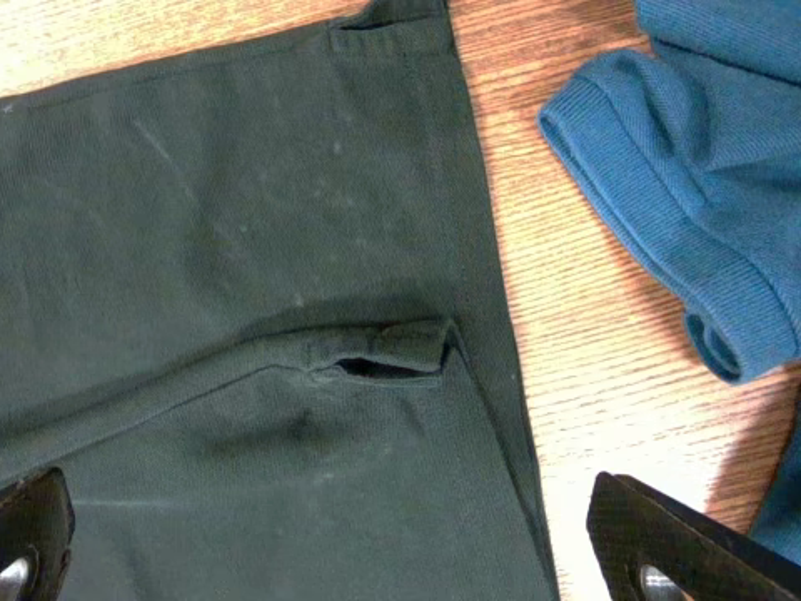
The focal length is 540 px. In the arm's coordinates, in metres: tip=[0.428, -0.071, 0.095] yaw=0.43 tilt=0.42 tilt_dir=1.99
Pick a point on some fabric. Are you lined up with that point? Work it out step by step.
Fabric: pixel (716, 139)
Where the gripper would land: (341, 390)
Offset right in the picture: about 0.124 m
Offset up in the picture: about 0.088 m
Picture right, in the arm's axes = (cos(yaw), sin(yaw)) = (cos(0.43), sin(0.43)) = (0.909, 0.417)
Picture up, in the arm's axes = (-sin(yaw), cos(yaw)) = (-0.417, 0.909)
Move = offset right * picture right + offset up * picture up = 0.124 * (0.909, 0.417) + 0.088 * (-0.417, 0.909) = (0.076, 0.132) m
Target = tip + move = (0.428, -0.071) + (0.076, 0.132) = (0.504, 0.061) m
Distance to move = sqrt(0.076^2 + 0.132^2) = 0.152 m
Lined up (within 0.02 m)? 0.152 >= 0.02, so no
